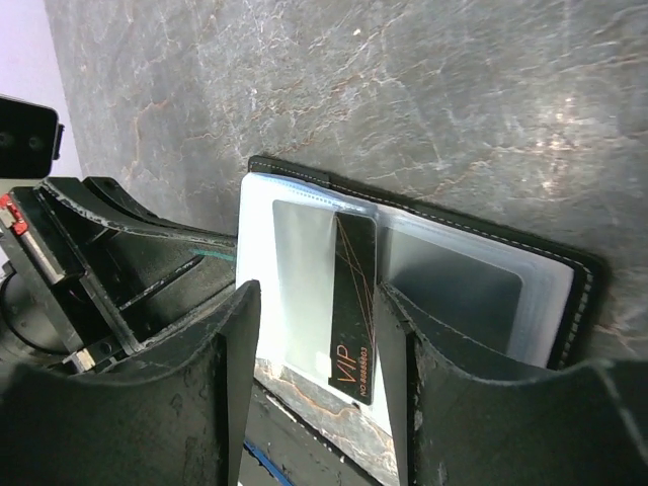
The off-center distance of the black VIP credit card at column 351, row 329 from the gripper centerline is 0.014 m to the right.
